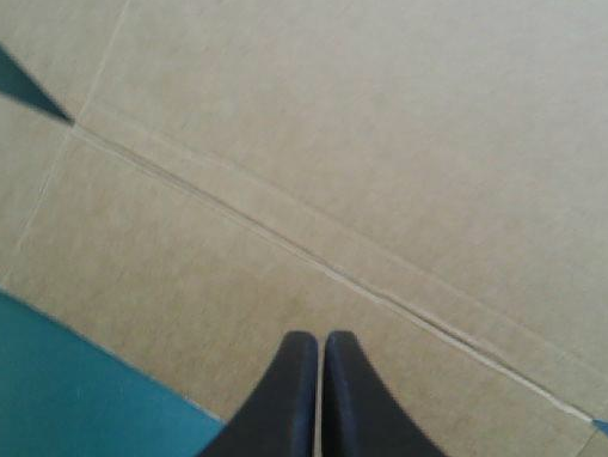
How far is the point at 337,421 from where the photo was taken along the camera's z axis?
9.0cm

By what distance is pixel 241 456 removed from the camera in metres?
0.076

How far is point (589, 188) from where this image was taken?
0.224 m

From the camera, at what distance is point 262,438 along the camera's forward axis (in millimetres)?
80

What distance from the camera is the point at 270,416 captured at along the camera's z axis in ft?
0.282

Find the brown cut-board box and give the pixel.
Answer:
(411,138)

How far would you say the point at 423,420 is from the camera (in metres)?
0.221

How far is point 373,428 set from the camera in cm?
8.3
